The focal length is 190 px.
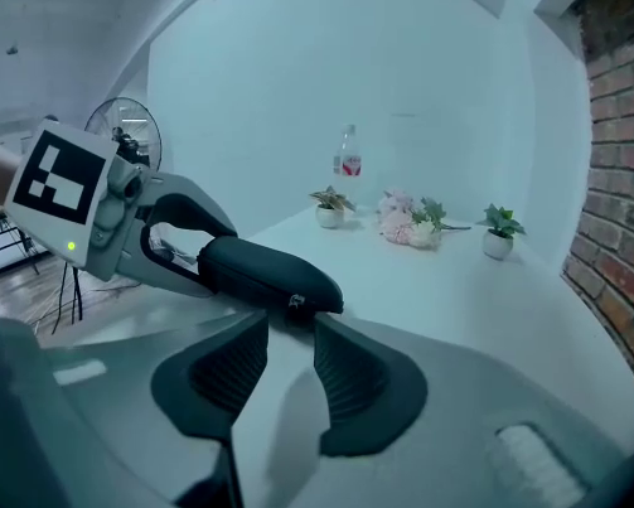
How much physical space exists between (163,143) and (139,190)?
154.5 cm

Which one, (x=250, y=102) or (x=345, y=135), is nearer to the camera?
(x=345, y=135)

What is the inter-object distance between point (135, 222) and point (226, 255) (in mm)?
88

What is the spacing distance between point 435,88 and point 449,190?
0.316 m

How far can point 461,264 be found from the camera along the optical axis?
0.276m

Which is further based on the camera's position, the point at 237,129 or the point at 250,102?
the point at 237,129

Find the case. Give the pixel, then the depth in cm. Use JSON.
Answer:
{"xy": [264, 267], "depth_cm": 15.5}

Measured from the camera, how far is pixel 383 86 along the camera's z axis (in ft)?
1.499

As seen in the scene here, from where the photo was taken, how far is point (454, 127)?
43.7 centimetres

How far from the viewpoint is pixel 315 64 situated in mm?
487

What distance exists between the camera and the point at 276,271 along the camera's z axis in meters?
0.153

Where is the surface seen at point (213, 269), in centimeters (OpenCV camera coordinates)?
(-9.5, 1.6, 16.2)

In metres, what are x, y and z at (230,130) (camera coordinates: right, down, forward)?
(-0.419, -0.599, 0.747)

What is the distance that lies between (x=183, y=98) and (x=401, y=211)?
4.534 ft

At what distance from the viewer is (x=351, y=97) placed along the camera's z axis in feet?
1.672

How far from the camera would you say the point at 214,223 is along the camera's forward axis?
0.179 m

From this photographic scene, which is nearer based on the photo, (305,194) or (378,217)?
(378,217)

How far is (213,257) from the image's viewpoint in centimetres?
16.3
